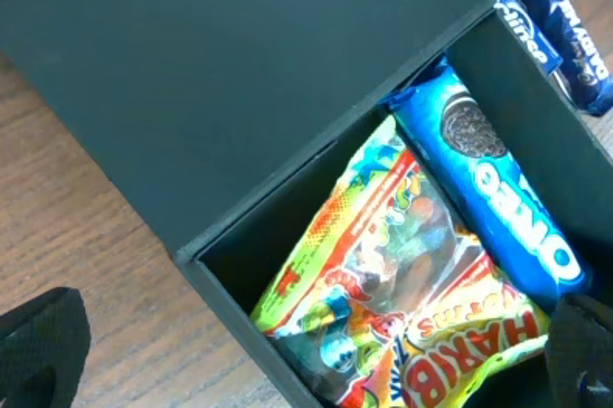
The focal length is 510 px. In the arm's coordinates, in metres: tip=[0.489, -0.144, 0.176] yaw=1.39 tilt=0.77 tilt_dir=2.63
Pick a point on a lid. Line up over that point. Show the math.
Lid: at (214, 31)
Spot straight below the gripper: (228, 295)
Offset right in the picture ≈ -0.010 m
Offset up in the picture ≈ 0.120 m
Picture right, in the arm's axes = (cos(yaw), sin(yaw)) = (cos(1.39), sin(1.39)) = (0.180, 0.984)
Picture up, in the arm's axes = (-sin(yaw), cos(yaw)) = (-0.984, 0.180)
Move = offset right × picture right + offset up × picture up = -0.010 × (0.180, 0.984) + 0.120 × (-0.984, 0.180) = (-0.120, 0.012) m
Target = tip + move = (0.489, -0.144) + (-0.120, 0.012) = (0.369, -0.132) m
Distance to move = √((-0.120)² + 0.012²) = 0.121 m
Already lined up (within 0.02 m)? 0.121 ≥ 0.02, so no
